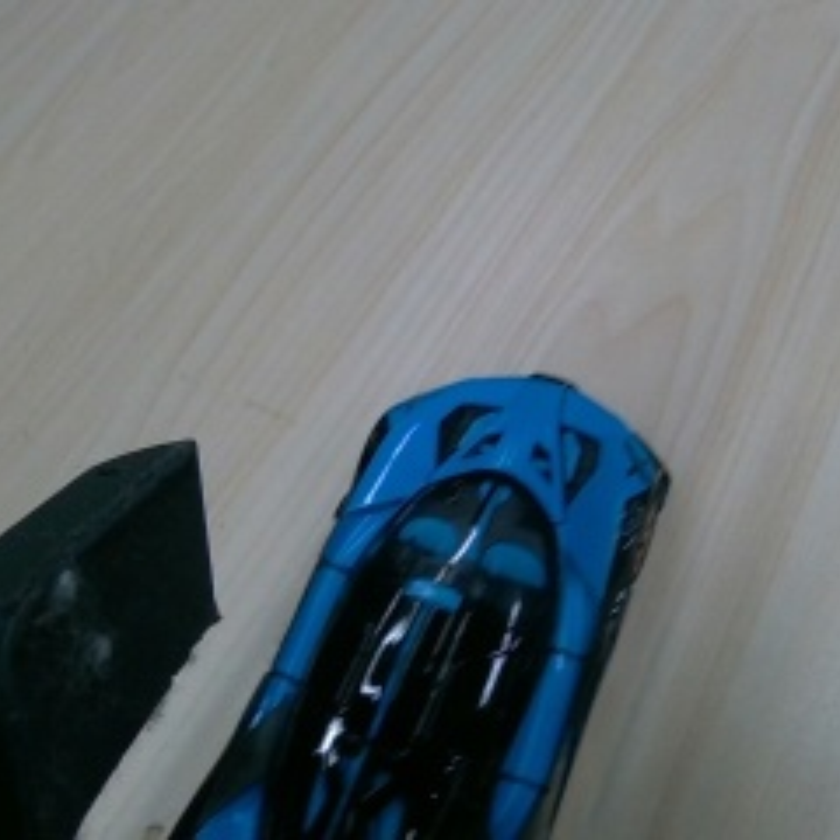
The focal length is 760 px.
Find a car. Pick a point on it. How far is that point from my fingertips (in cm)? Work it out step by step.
Where the fingertips would meet: at (554, 470), depth ≈ 11.4 cm
Car: at (411, 729), depth ≈ 13.8 cm
Ahead = object depth - fingertip depth = 13.8 - 11.4 = 2.4 cm
Right of the fingertips ≈ -2.4 cm
Down from the fingertips ≈ 4.9 cm
Straight-line distance = √(ahead² + right² + down²) = √(2.4² + (-2.4)² + 4.9²) = 6.0 cm
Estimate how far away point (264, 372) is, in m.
0.23
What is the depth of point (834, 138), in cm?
22.4
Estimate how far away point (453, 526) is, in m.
0.16
